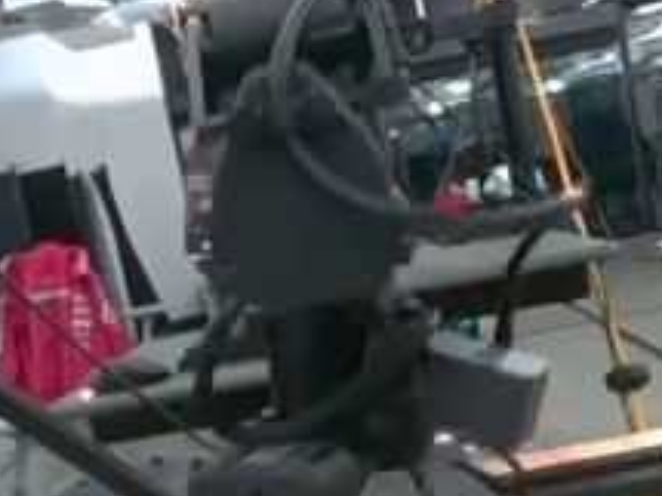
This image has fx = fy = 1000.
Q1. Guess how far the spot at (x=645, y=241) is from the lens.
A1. About 569 centimetres from the camera.

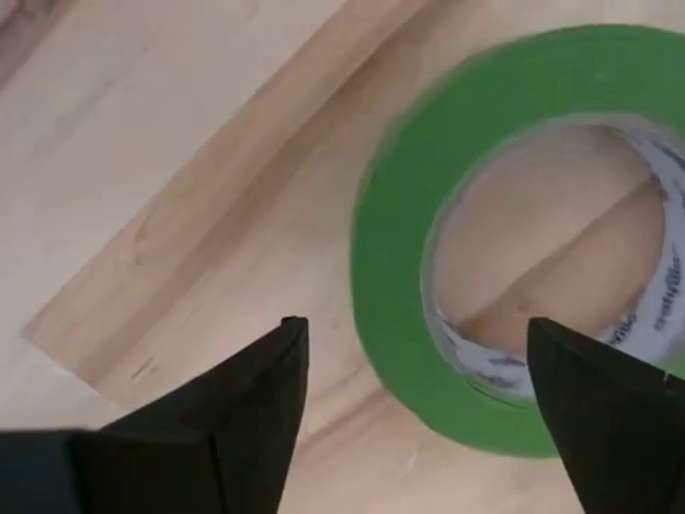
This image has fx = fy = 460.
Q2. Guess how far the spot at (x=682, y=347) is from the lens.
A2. About 12 centimetres from the camera.

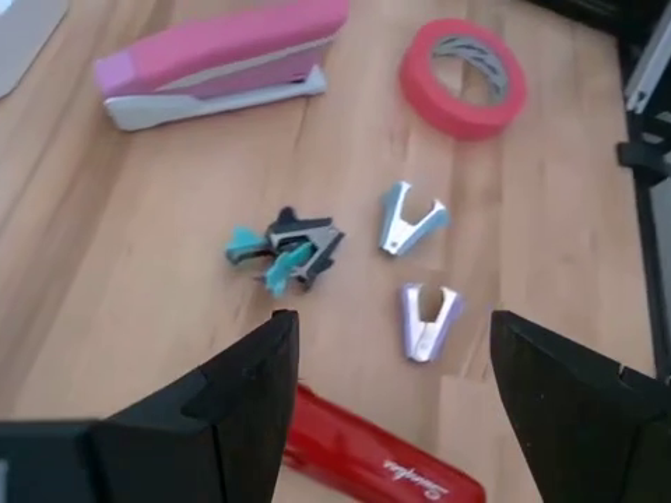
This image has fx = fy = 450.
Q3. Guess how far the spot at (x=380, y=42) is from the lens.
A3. About 43 centimetres from the camera.

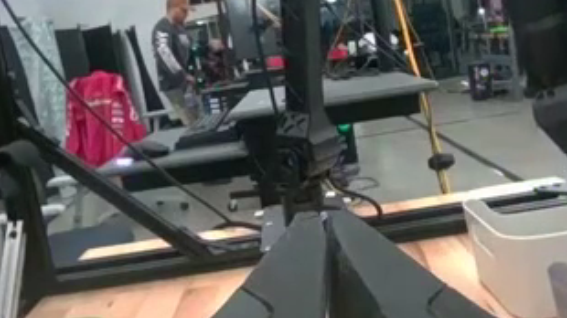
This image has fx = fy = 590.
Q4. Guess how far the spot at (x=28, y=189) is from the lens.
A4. About 75 centimetres from the camera.

